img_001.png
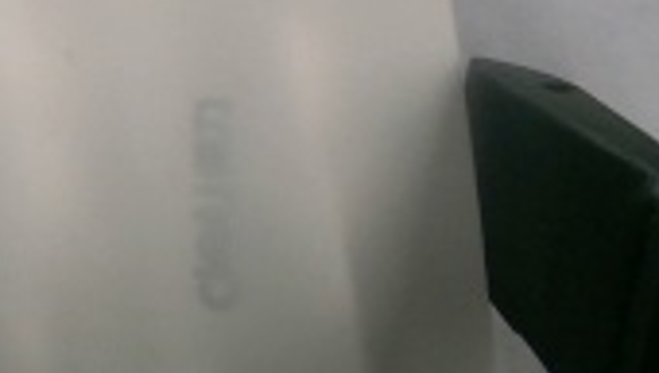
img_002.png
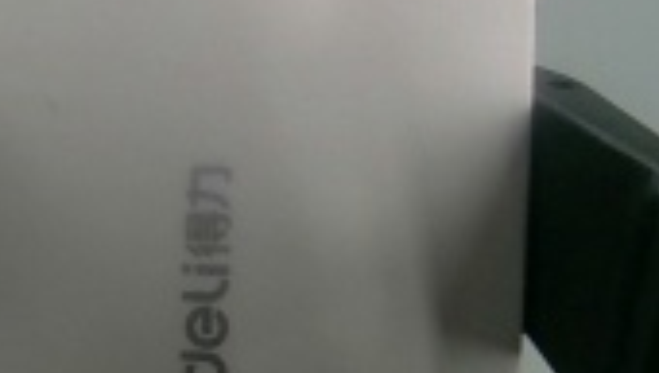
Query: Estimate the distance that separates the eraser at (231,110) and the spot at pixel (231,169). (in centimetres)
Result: 0.6 centimetres.
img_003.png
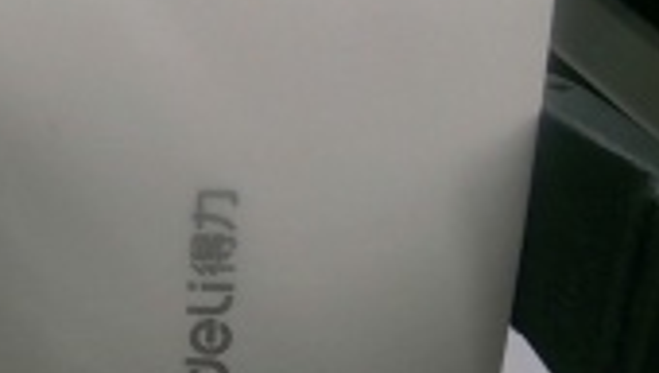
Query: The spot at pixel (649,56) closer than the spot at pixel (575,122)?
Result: No.
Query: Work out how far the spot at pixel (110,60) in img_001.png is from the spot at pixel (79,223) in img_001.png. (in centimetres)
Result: 1.8 centimetres.
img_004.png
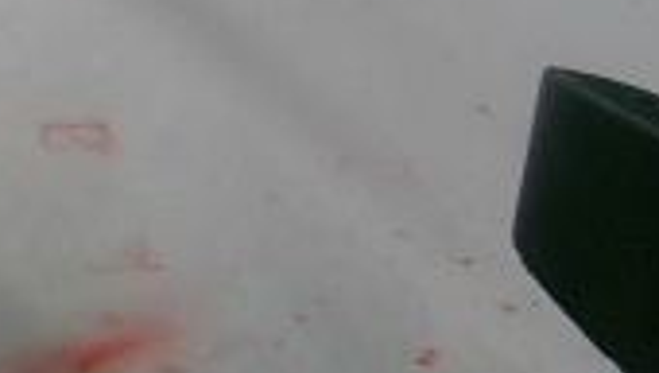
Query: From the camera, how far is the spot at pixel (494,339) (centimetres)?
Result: 17.2 centimetres.
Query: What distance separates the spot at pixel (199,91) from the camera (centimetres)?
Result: 17.6 centimetres.
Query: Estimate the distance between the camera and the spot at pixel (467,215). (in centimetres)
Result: 18.9 centimetres.
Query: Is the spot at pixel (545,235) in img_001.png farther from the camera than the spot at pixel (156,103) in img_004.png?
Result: No.
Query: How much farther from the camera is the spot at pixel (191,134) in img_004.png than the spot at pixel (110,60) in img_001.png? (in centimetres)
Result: 7.9 centimetres.
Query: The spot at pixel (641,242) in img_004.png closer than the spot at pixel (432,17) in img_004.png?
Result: Yes.
